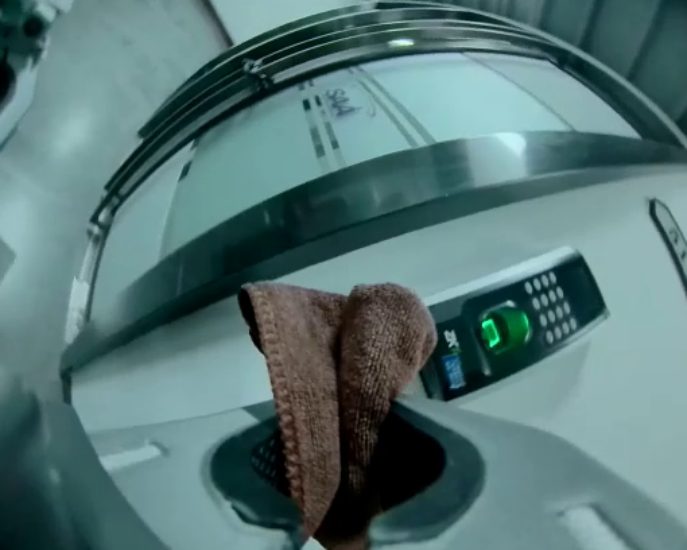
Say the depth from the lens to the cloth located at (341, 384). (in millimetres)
71
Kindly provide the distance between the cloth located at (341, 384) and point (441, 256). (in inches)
6.4
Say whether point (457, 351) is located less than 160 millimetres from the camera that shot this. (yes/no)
Yes
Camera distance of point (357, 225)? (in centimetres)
18.5
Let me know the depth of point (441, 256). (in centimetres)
18.7
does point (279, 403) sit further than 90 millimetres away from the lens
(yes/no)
No
